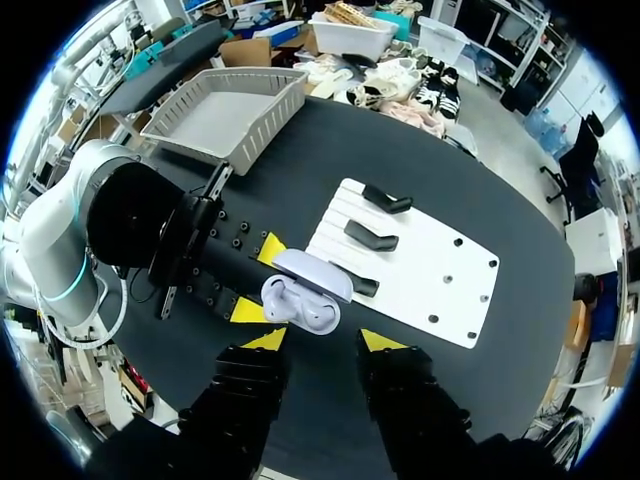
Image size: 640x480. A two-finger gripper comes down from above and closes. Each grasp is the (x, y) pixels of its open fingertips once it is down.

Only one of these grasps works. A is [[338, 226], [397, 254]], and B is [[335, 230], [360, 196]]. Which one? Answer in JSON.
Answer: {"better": "A", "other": "slips"}

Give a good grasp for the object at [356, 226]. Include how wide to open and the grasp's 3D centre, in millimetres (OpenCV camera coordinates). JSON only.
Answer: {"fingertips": [[361, 254], [373, 227]], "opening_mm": 42, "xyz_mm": [58, -14, 278]}

